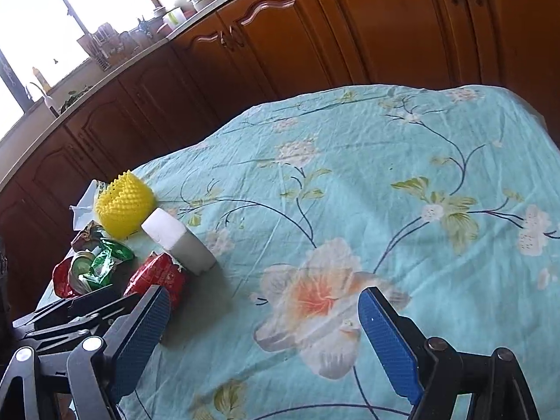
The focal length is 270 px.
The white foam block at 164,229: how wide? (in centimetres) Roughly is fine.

Close to 3cm.

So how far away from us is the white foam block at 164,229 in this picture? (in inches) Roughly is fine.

I'd say 10in.

